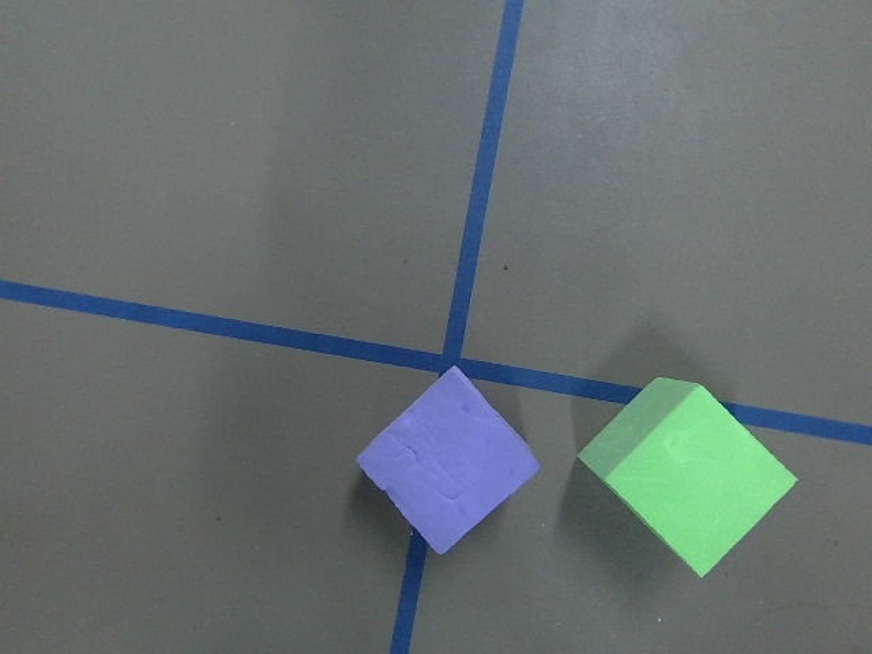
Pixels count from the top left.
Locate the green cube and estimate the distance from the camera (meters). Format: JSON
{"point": [684, 473], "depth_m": 0.274}
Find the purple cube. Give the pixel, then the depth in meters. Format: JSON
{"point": [448, 462], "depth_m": 0.281}
